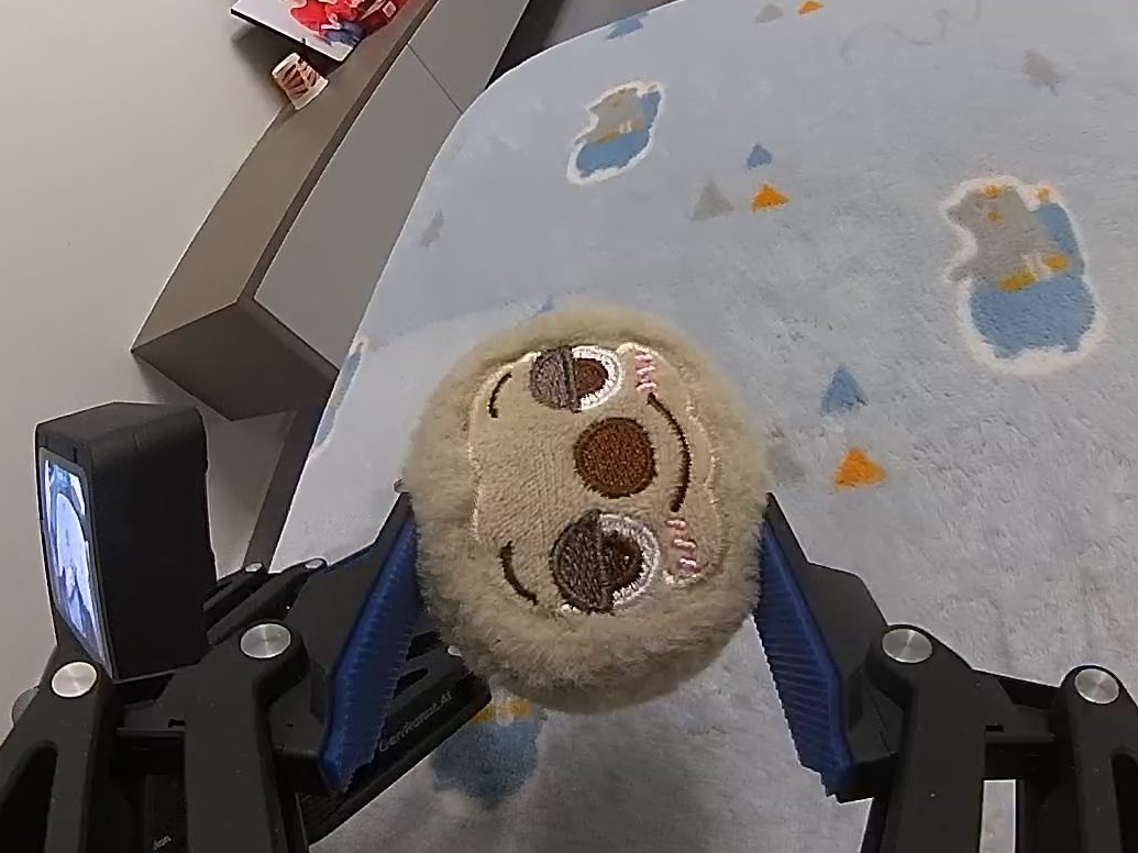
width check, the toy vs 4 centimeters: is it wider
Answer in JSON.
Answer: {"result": true}
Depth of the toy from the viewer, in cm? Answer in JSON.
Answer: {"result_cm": 10.4}
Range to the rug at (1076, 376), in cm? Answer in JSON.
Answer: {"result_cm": 17.1}
